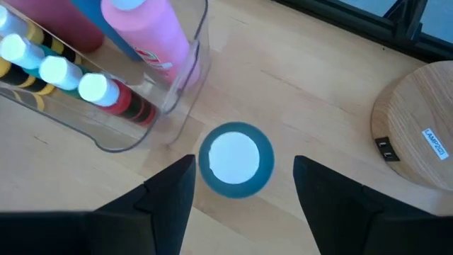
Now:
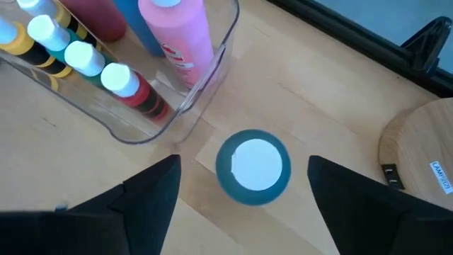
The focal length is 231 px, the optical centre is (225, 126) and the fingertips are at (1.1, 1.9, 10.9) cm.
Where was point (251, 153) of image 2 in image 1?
[227, 146]
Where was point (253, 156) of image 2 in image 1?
[228, 149]
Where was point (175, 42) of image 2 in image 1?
[147, 44]
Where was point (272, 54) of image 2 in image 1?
[252, 43]
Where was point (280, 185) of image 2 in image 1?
[263, 175]
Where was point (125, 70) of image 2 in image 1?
[102, 79]
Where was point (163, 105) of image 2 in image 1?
[150, 108]
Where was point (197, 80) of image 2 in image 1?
[174, 80]
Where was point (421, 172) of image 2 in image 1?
[414, 141]
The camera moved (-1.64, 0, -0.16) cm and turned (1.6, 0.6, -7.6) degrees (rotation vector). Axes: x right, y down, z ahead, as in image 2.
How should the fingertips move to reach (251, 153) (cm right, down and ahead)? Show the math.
Same point in image 1: (227, 146)
Lens distortion: small
With the camera's turn undone = (227, 146) rotated by (-1.6, -0.6, 7.6) degrees = (221, 152)
Shift in x = 221 - 251 = -30 px
Pixels from centre = 221 - 225 = -4 px
Depth = (focal length * move right - pixels from centre * move ahead) / shift = (231 * (-1.64) - (-4) * (-0.16)) / (-30) = (-378.84 - 0.64) / (-30) = -379.48 / (-30) = 12.6 cm
Right of the camera = (x - centre x) * depth / focal length = (251 - 225) * 12.6 / 231 = 1.4 cm
Down from the camera = (y - centre y) * depth / focal length = (153 - 126) * 12.6 / 231 = 1.5 cm
Offset = (right, down, depth) - fingertips = (1.4, 1.5, 12.6) - (1.1, 1.9, 10.9) = (0.3, -0.4, 1.7) cm
Would the fingertips close on that exact spot? no
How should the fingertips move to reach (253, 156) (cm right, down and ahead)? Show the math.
Same point in image 1: (228, 149)
Lens distortion: small
With the camera's turn undone = (228, 149) rotated by (-1.6, -0.6, 7.6) degrees = (222, 156)
Shift in x = 222 - 253 = -31 px
Pixels from centre = 222 - 225 = -3 px
Depth = (focal length * move right - pixels from centre * move ahead) / shift = (231 * (-1.64) - (-3) * (-0.16)) / (-31) = (-378.84 - 0.48) / (-31) = -379.32 / (-31) = 12.2 cm
Right of the camera = (x - centre x) * depth / focal length = (253 - 225) * 12.2 / 231 = 1.5 cm
Down from the camera = (y - centre y) * depth / focal length = (156 - 126) * 12.2 / 231 = 1.6 cm
Offset = (right, down, depth) - fingertips = (1.5, 1.6, 12.2) - (1.1, 1.9, 10.9) = (0.4, -0.3, 1.3) cm
Would the fingertips close on that exact spot? maybe
